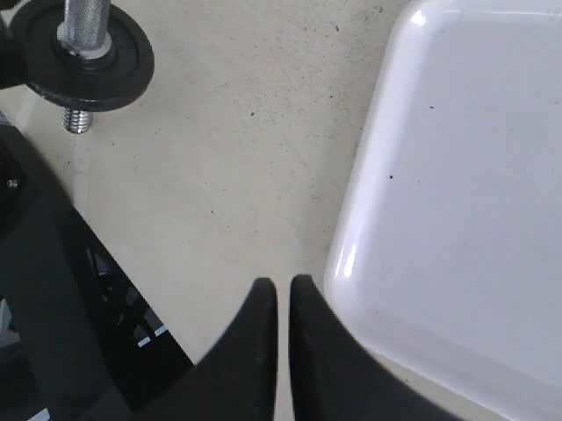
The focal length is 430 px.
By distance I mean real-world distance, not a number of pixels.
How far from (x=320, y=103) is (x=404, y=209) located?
0.084m

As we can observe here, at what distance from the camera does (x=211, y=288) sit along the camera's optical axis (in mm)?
306

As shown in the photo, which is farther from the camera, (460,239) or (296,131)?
(296,131)

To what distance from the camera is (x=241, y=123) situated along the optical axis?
11.91 inches

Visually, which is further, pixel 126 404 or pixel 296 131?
pixel 126 404

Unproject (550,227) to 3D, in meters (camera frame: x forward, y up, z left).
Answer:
(0.201, -0.016, -0.124)

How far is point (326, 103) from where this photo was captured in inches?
10.55

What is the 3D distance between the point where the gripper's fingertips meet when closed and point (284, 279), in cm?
15.6

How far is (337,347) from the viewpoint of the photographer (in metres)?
0.082

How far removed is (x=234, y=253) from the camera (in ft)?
0.978

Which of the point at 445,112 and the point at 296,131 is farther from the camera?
the point at 296,131

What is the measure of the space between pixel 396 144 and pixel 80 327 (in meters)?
0.363

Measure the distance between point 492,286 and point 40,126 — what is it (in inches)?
16.82

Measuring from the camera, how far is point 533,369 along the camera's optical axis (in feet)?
0.659

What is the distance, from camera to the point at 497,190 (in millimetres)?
214

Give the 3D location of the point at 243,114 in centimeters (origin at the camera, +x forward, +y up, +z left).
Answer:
(30.2, 5.5, 2.5)

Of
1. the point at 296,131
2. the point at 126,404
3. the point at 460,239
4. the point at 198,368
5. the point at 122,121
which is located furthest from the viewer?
the point at 126,404

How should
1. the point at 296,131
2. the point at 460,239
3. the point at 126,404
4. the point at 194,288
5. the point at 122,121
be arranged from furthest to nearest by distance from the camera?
the point at 126,404
the point at 122,121
the point at 194,288
the point at 296,131
the point at 460,239

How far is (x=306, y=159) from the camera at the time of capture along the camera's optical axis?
0.272 meters

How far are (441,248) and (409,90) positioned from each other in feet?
0.287

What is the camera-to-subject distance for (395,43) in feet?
0.805

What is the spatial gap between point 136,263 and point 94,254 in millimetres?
107

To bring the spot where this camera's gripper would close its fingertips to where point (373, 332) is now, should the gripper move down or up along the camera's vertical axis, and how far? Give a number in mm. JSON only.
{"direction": "down", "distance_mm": 44}

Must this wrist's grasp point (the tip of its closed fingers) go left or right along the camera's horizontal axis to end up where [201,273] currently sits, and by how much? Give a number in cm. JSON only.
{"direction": "left", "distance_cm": 5.8}

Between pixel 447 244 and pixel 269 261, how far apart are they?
0.111m

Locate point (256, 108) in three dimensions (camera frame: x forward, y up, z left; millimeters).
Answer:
(296, 58, 16)

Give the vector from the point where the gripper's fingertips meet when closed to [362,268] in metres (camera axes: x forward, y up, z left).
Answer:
(0.127, -0.010, -0.045)
